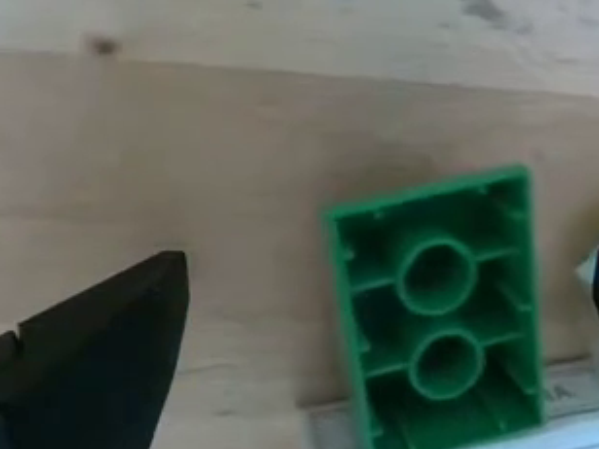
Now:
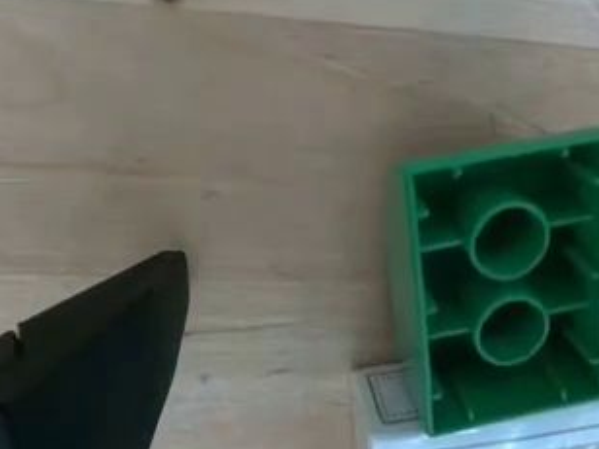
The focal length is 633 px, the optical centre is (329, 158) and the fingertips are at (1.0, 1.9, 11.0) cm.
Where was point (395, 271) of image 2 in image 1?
[331, 310]
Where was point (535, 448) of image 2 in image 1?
out of view
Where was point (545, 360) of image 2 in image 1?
[482, 392]
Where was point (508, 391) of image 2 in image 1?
[448, 425]
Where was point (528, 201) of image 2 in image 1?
[452, 238]
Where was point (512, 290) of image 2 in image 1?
[444, 324]
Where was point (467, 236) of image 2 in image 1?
[396, 274]
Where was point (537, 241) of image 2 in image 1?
[464, 276]
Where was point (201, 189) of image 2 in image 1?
[142, 235]
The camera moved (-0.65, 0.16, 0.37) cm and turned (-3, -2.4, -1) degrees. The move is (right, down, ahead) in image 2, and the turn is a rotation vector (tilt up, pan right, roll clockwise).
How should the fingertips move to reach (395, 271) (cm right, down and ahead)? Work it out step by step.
Same point in image 1: (331, 310)
Lens distortion: small
With the camera's turn undone = (331, 310) rotated by (3, 2.4, 1) degrees = (355, 276)
Shift in x = 355 - 395 = -40 px
Pixels from centre = 355 - 329 = 26 px
Depth = (focal length * move right - pixels from centre * move ahead) / shift = (633 * (-0.65) - 26 * 0.37) / (-40) = (-411.45 - 9.62) / (-40) = -421.07 / (-40) = 10.5 cm
Right of the camera = (x - centre x) * depth / focal length = (395 - 329) * 10.5 / 633 = 1.1 cm
Down from the camera = (y - centre y) * depth / focal length = (271 - 158) * 10.5 / 633 = 1.9 cm
Offset = (right, down, depth) - fingertips = (1.1, 1.9, 10.5) - (1.0, 1.9, 11.0) = (0.1, 0.0, -0.5) cm
Would the fingertips close on that exact spot? yes
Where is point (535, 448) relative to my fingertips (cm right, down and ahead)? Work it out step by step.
Same point in image 1: out of view, so can't triangulate
Depth ≈ 11.3 cm
Right of the camera = (x - centre x) * depth / focal length = (535 - 329) * 11.3 / 633 = 3.7 cm
Down from the camera = (y - centre y) * depth / focal length = (448 - 158) * 11.3 / 633 = 5.2 cm
Offset = (right, down, depth) - fingertips = (3.7, 5.2, 11.3) - (1.0, 1.9, 11.0) = (2.7, 3.3, 0.3) cm
Would the fingertips close on that exact spot? no
